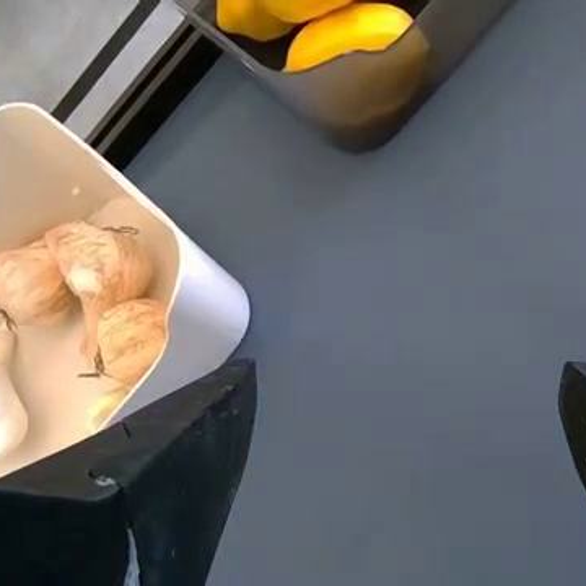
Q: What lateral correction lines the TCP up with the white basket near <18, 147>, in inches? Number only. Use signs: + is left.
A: 6.7
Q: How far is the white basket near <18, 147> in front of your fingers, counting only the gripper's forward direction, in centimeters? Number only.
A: 16.5
